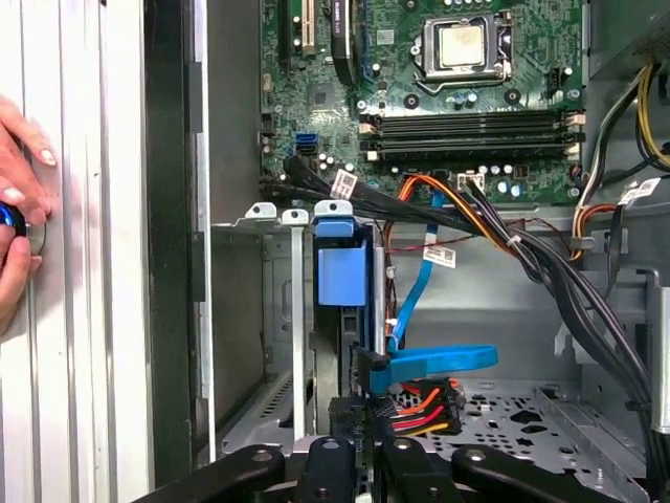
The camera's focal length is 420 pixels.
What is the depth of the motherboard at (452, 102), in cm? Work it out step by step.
Physical size ≈ 24.5 cm
Edges: (262, 102), (582, 102)
Size in pixels = 582 − 262 = 320 px
Distance = focal length × physical size ÷ size in pixels = 420 × 24.5 ÷ 320 = 32.2 cm
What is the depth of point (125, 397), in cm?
38.2
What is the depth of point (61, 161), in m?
0.384
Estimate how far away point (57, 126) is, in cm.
38.5
